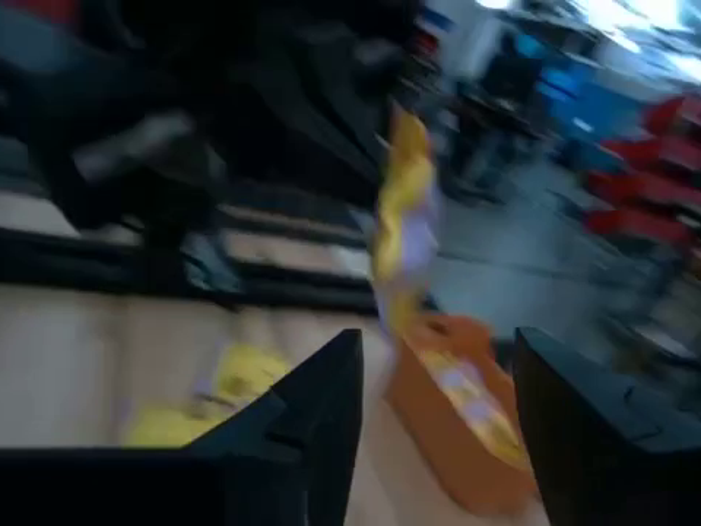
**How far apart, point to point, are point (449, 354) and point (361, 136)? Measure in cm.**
41.7 cm

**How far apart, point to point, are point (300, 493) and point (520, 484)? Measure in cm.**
40.3 cm

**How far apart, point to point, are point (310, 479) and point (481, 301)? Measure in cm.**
291.8 cm

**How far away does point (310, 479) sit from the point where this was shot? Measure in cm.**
6.3 cm

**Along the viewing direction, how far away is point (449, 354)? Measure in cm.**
56.1 cm

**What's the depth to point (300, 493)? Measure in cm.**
5.9 cm

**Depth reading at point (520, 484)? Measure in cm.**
39.5 cm

